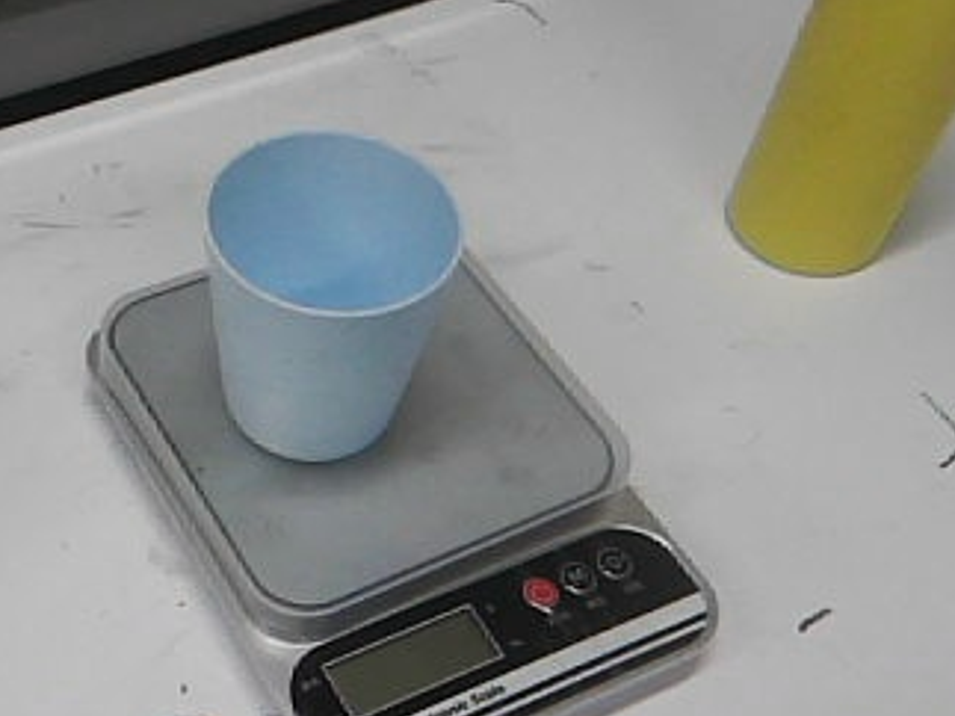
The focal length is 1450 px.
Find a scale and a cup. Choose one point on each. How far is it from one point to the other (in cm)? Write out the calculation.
Scale: at (462, 590), depth: about 45.5 cm
Cup: at (332, 244), depth: about 45.9 cm
Difference across the image: about 11.7 cm
Depth difference = 45.9 - 45.5 = 0.4 cm
Straight-line distance = sqrt(difference across the image^2 + depth difference^2) = sqrt(11.7^2 + 0.4^2) = 11.7 cm
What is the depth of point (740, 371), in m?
0.553
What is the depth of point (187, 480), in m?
0.457
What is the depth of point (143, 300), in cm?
50.2
